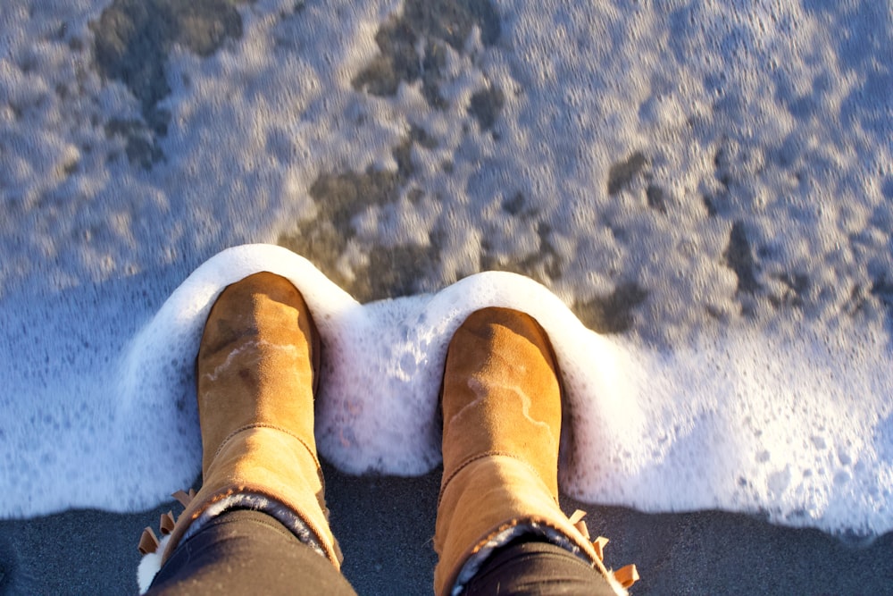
Q: teleop here, will the brown suede boot at 260,412 fit between the pads at 8.1 inches open?
A: Yes
